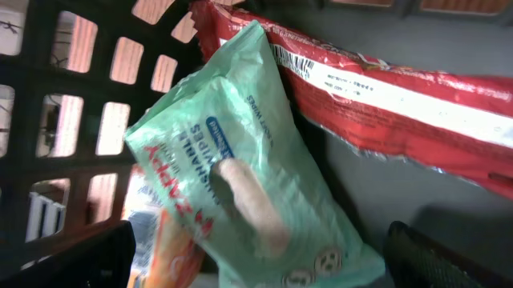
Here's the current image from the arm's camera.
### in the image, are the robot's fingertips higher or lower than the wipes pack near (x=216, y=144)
The robot's fingertips are lower in the image.

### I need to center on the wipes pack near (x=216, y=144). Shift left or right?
Left.

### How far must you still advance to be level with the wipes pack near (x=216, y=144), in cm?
2 centimeters from the fingertips.

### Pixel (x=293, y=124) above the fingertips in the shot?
Yes.

